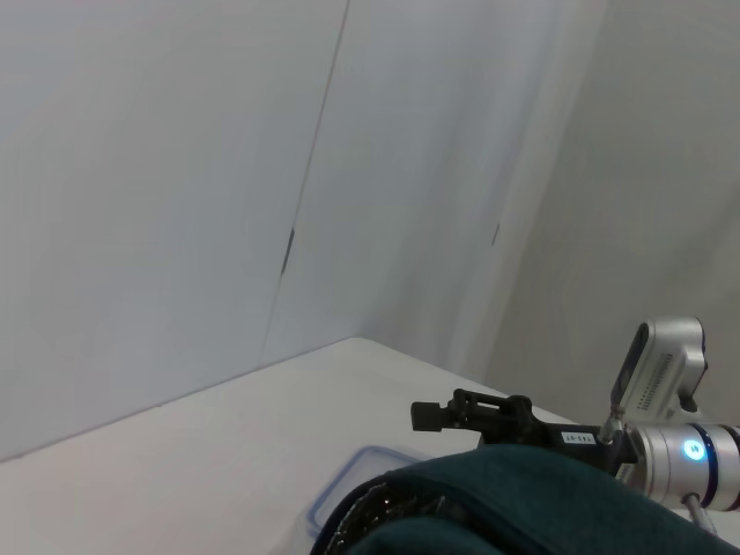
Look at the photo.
- Estimate depth: the spot at (112,82).
1. 21.9 cm
2. 41.2 cm
3. 77.6 cm
4. 146.2 cm
- 2. 41.2 cm
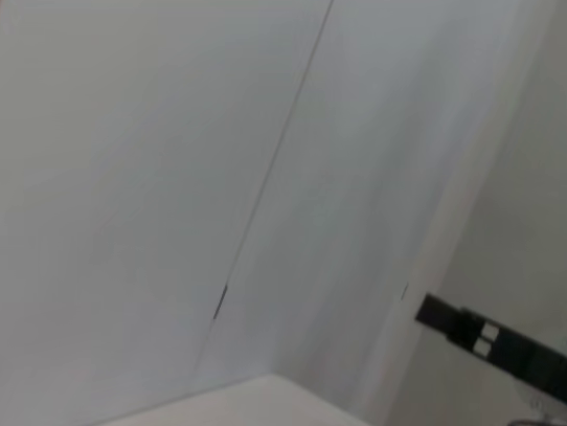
- Estimate depth: the spot at (200,7).
1. 52.7 cm
2. 105.0 cm
- 1. 52.7 cm
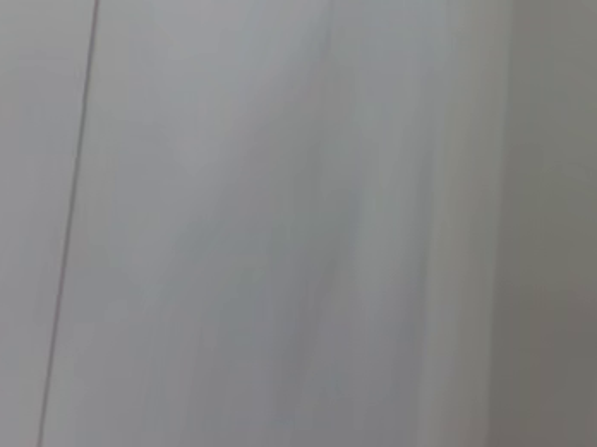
- Estimate depth: the spot at (177,83).
1. 77.7 cm
2. 51.9 cm
- 1. 77.7 cm
